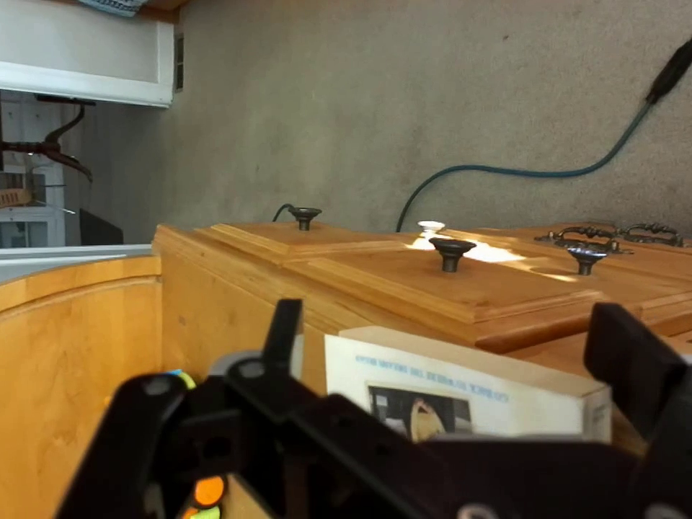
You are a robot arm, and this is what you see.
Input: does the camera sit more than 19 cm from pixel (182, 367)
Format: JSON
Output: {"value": true}
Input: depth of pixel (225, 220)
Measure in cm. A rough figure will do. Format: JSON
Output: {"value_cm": 239}
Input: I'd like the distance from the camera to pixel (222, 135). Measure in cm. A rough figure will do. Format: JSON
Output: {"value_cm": 237}
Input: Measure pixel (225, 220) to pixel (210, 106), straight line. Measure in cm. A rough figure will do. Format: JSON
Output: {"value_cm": 55}
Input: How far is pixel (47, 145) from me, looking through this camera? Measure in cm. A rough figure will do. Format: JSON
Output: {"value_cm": 509}
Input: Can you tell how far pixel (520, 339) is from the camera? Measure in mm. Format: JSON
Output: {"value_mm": 246}
